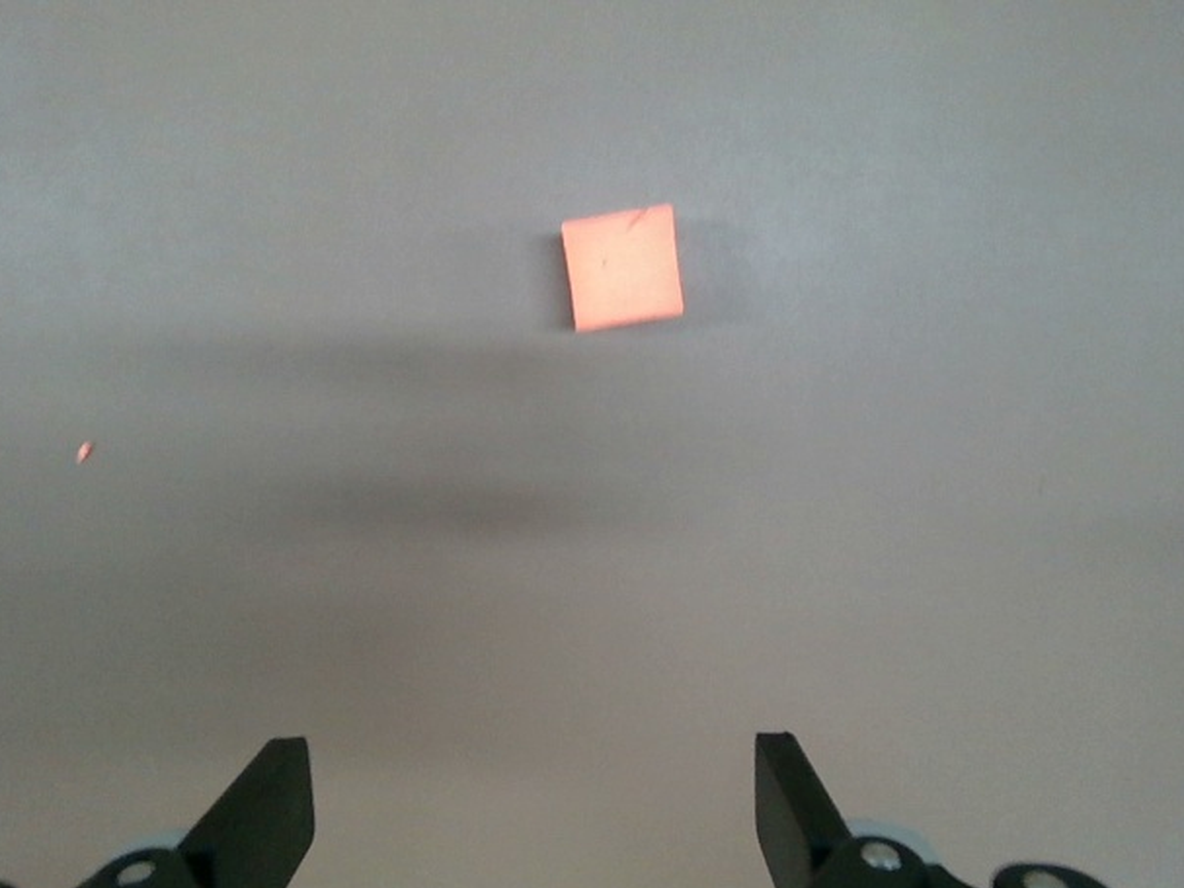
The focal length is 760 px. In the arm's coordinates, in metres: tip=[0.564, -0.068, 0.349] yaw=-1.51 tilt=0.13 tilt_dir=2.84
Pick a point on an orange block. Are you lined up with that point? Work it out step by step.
Orange block: at (621, 254)
Spot straight below the gripper: (586, 439)
Error right in the picture ≈ 0.023 m
Error up in the picture ≈ 0.116 m
Picture right, in the arm's axes = (cos(yaw), sin(yaw)) = (cos(-1.51), sin(-1.51)) = (0.061, -0.998)
Picture up, in the arm's axes = (-sin(yaw), cos(yaw)) = (0.998, 0.061)
Move = error right × picture right + error up × picture up = 0.023 × (0.061, -0.998) + 0.116 × (0.998, 0.061) = (0.117, -0.016) m
New position = tip + move = (0.564, -0.068) + (0.117, -0.016) = (0.681, -0.084) m
Length of the move = √(0.117² + (-0.016)²) = 0.118 m
Lined up (within 0.02 m)? 0.118 ≥ 0.02, so no
